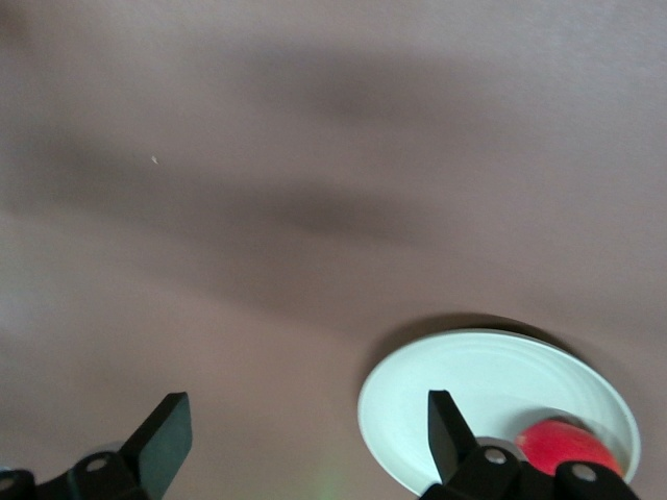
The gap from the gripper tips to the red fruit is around 24.4 centimeters.
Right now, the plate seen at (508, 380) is 24.0 centimeters from the gripper tips.
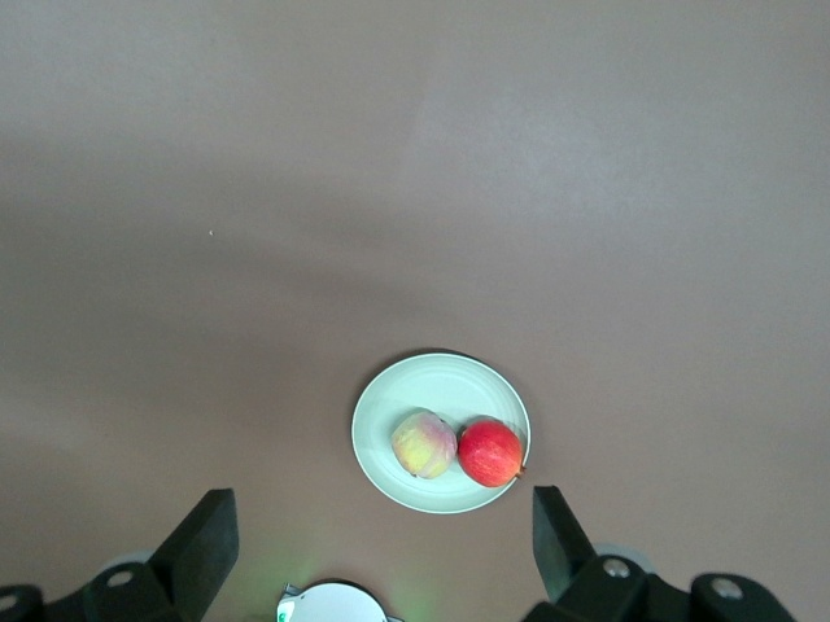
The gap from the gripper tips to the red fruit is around 44.2 centimeters.
